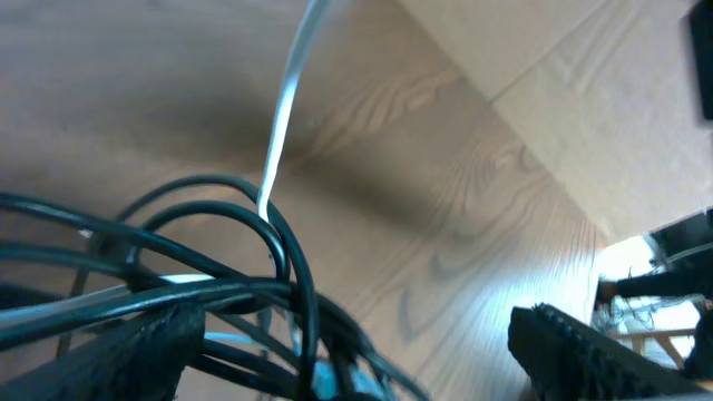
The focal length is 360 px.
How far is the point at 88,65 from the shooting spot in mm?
337

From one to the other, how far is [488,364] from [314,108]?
37.8 cm

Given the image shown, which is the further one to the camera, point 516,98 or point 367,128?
point 516,98

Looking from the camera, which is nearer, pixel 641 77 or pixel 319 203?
pixel 319 203

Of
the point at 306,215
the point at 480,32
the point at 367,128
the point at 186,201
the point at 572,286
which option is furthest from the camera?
the point at 480,32

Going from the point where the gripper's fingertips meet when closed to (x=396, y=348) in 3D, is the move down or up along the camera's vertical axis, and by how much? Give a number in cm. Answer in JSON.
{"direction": "down", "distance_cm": 11.3}

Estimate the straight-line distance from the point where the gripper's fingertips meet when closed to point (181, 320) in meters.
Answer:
0.043

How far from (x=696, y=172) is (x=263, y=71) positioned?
0.760 metres

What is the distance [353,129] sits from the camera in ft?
1.633

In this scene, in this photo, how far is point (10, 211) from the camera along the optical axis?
23.8cm

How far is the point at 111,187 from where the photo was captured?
0.294 meters

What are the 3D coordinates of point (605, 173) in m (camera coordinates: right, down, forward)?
(0.496, -0.056, 0.723)

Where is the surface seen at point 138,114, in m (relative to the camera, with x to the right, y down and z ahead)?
(-0.208, -0.082, 0.339)

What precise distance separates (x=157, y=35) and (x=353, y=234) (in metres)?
0.312

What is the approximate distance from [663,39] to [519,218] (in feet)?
1.252

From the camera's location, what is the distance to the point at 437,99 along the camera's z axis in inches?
26.62

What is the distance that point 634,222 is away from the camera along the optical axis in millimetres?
730

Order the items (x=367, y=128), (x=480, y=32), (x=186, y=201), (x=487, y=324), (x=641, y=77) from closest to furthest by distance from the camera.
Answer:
(x=186, y=201)
(x=487, y=324)
(x=367, y=128)
(x=641, y=77)
(x=480, y=32)

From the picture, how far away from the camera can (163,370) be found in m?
0.079

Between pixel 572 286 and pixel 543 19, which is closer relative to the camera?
pixel 572 286

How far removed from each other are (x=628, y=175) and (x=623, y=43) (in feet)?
0.808

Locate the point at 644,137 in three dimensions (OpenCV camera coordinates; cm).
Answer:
(52.9, -11.8, 66.4)

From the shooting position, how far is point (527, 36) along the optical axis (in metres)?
0.707

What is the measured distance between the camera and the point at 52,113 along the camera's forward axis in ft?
0.979

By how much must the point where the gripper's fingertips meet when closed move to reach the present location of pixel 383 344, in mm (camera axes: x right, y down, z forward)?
(25, 107, 258)

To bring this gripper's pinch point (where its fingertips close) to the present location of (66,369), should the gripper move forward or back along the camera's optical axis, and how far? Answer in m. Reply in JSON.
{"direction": "back", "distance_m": 0.035}

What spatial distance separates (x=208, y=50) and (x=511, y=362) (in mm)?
522
